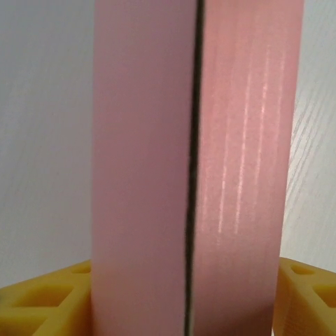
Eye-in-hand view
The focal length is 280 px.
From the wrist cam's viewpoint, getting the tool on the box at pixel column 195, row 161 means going up.
